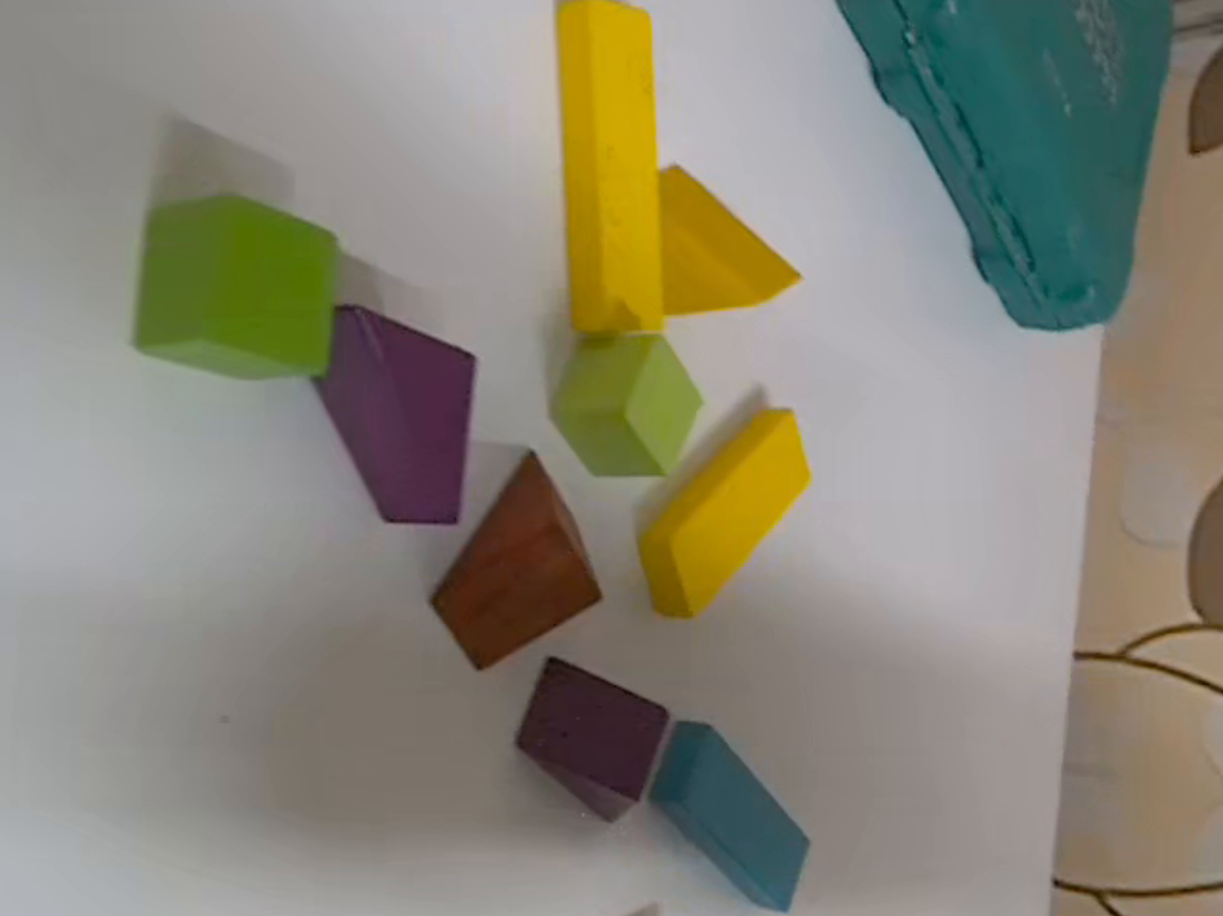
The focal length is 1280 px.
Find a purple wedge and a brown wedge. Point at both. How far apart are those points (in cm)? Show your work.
Purple wedge: at (401, 418), depth ≈ 30.3 cm
Brown wedge: at (518, 567), depth ≈ 35.2 cm
Gap across the image ≈ 4.0 cm
Depth gap = 35.2 − 30.3 = 4.9 cm
Distance = √(gap across the image² + depth gap²) = √(4.0² + 4.9²) = 6.3 cm
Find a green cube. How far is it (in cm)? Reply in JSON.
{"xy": [233, 291], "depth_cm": 26.0}
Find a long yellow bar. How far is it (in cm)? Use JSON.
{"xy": [607, 161], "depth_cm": 37.7}
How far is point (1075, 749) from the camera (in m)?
0.830
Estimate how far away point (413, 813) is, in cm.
34.8
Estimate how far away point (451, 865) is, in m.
0.361
